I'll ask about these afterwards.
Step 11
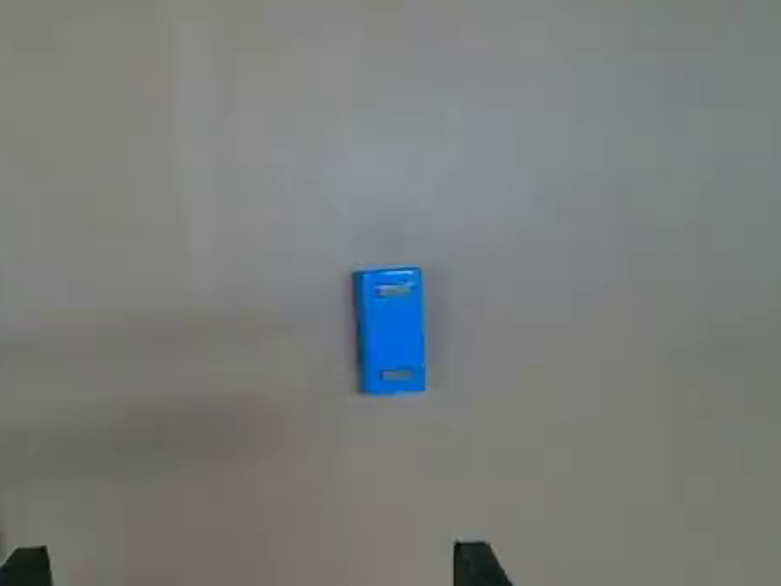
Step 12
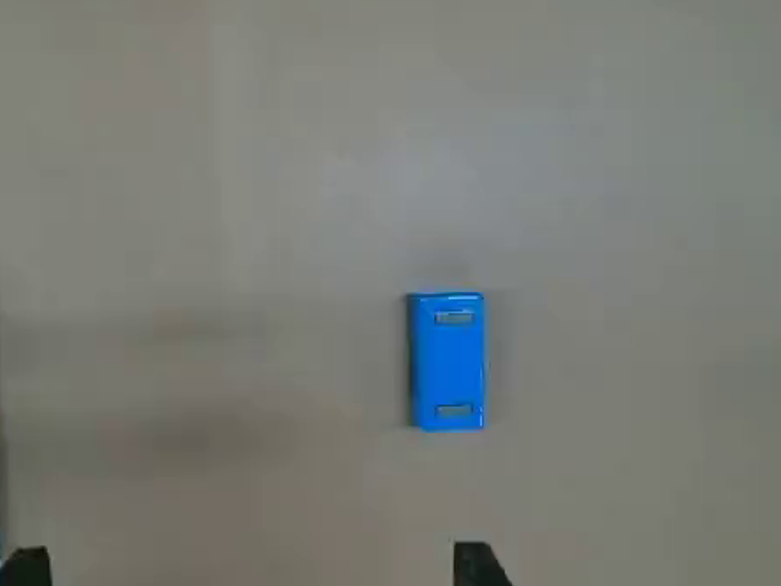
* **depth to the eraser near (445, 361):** 527 mm
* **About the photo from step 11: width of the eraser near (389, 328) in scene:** 60 mm
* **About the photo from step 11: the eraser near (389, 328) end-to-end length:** 109 mm
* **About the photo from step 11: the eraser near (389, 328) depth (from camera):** 580 mm
